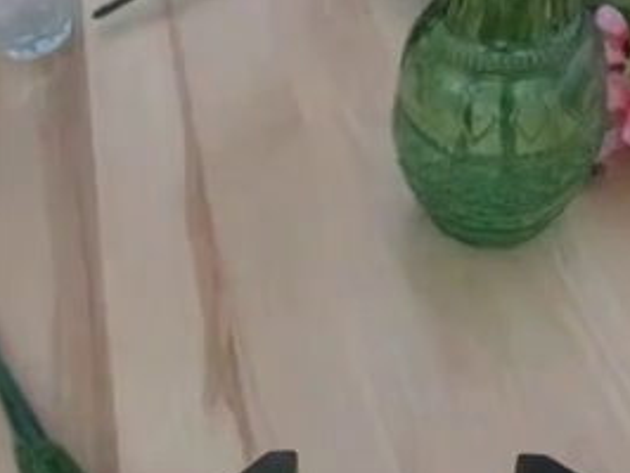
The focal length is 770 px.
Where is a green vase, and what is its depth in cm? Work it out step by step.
Pixel: (503, 121)
Endpoints: (399, 82), (602, 82)
Span in pixels = 602 - 399 = 203 px
True span ≈ 6.3 cm
Distance = focal length * true span / span in pixels = 770 * 6.3 / 203 = 23.9 cm
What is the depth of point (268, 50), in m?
0.360
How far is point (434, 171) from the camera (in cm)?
25.0
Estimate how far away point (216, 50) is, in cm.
36.5
